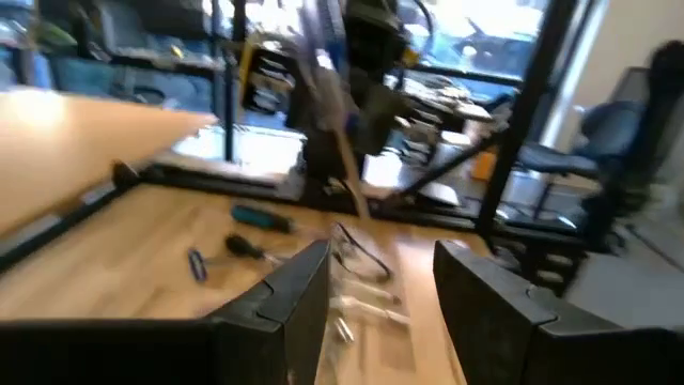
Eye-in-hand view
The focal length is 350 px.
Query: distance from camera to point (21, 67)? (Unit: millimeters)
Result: It's roughly 2237 mm from the lens.
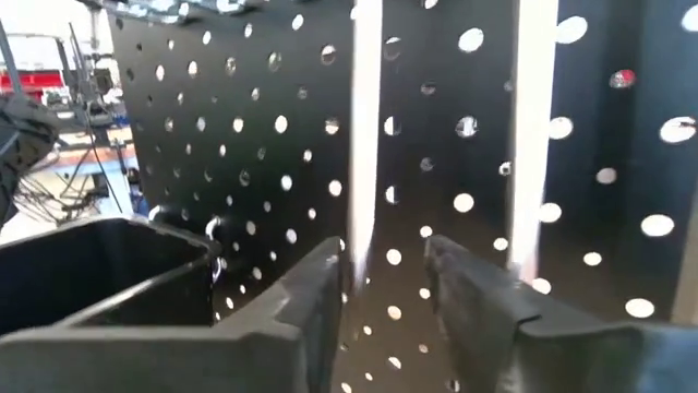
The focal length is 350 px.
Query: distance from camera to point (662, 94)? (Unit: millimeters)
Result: It's roughly 86 mm from the lens.
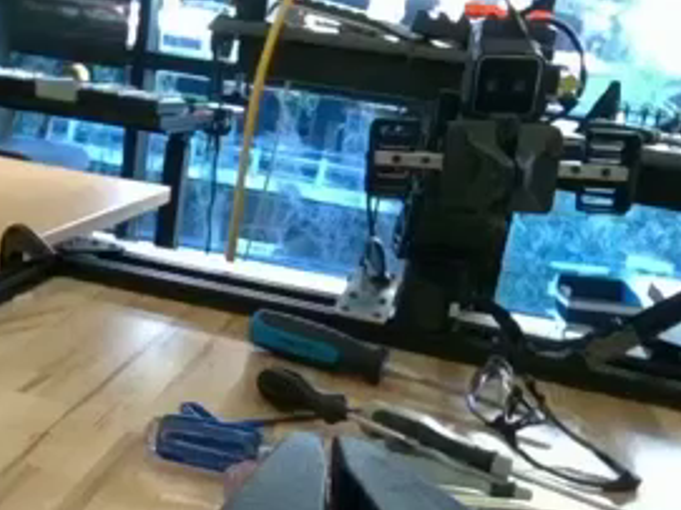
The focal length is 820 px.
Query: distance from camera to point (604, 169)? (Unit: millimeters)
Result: It's roughly 621 mm from the lens.
